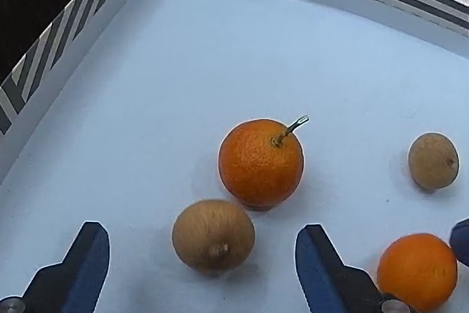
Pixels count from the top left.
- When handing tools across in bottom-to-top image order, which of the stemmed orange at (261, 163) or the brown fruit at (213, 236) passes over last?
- The stemmed orange.
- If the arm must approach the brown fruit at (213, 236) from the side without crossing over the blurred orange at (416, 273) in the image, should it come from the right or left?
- Left.
